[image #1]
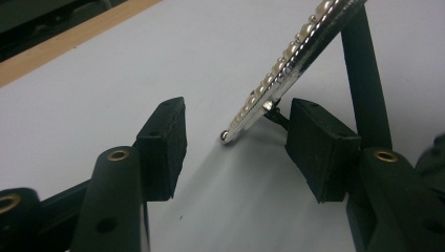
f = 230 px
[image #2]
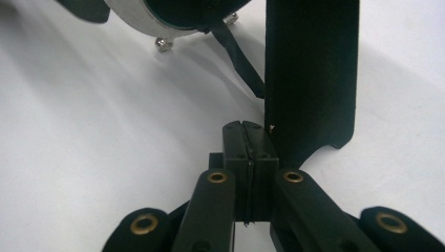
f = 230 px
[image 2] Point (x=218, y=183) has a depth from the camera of 0.07 m.
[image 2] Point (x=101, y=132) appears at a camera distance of 0.13 m.
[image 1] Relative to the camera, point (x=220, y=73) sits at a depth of 0.26 m.
